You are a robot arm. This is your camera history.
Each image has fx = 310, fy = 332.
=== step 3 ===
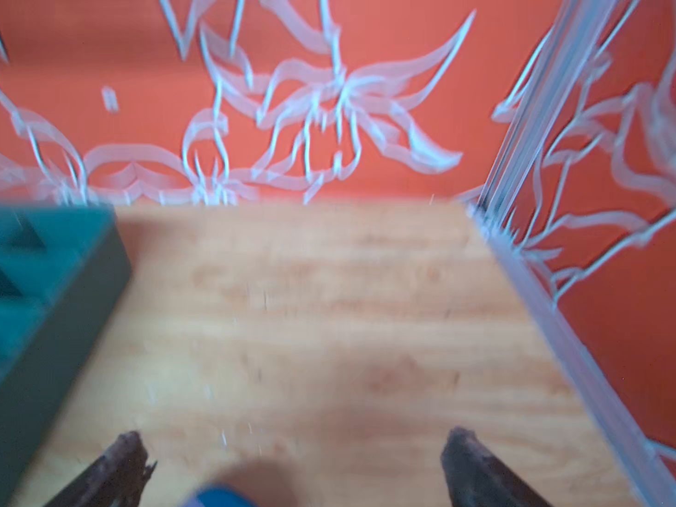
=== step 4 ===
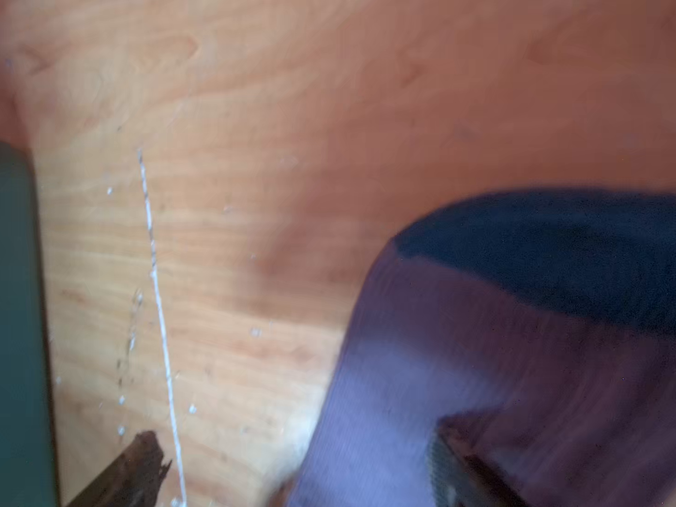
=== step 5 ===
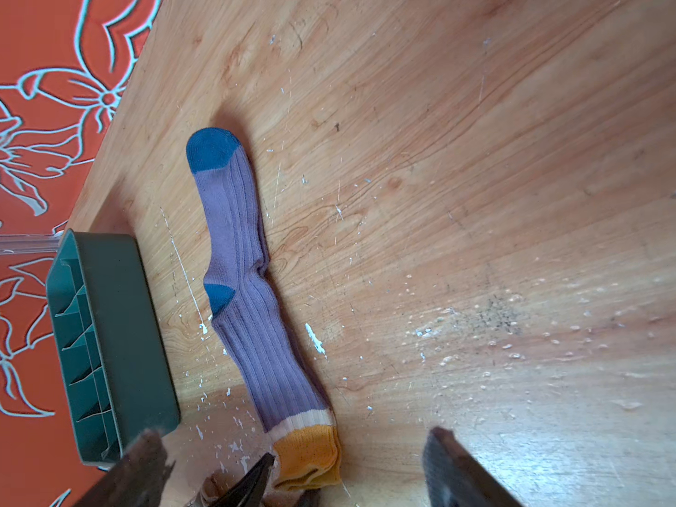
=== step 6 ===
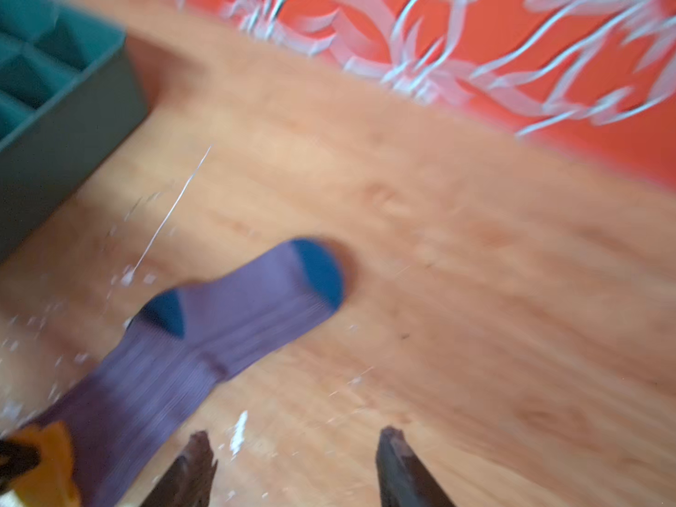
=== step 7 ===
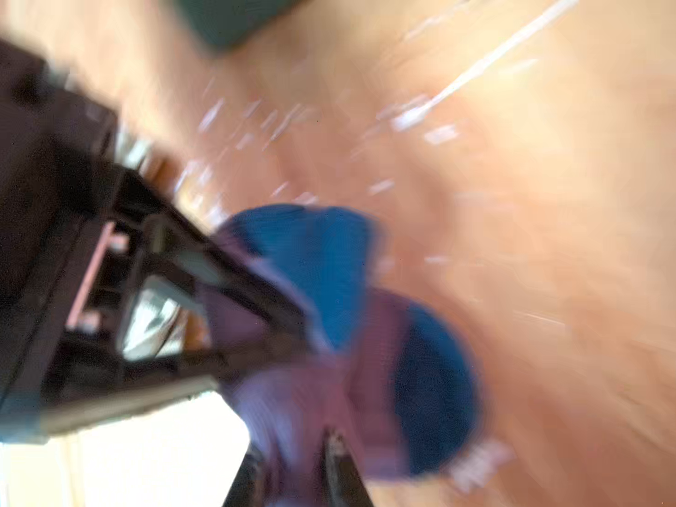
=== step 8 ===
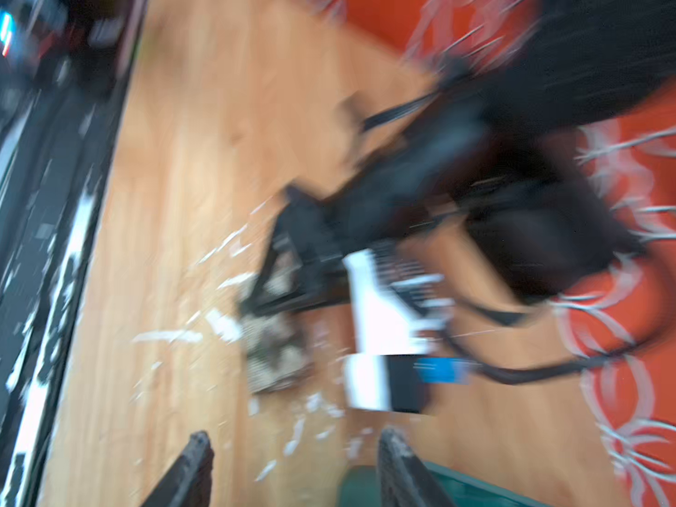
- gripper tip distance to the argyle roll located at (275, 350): 15.0 cm
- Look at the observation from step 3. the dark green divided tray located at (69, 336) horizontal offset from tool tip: left: 19.6 cm
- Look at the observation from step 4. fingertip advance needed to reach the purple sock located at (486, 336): 0.9 cm
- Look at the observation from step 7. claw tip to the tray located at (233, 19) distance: 24.9 cm
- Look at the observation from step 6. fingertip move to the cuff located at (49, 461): left: 17.4 cm, down: 12.6 cm, forward: 7.9 cm
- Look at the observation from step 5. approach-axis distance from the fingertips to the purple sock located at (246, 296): 20.3 cm
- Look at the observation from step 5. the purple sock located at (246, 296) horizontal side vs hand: left
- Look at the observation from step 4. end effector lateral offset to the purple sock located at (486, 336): right: 5.6 cm
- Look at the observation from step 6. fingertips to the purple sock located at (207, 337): 20.1 cm
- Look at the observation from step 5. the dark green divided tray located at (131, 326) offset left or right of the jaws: left: 23.0 cm
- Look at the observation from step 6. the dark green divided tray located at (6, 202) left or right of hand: left
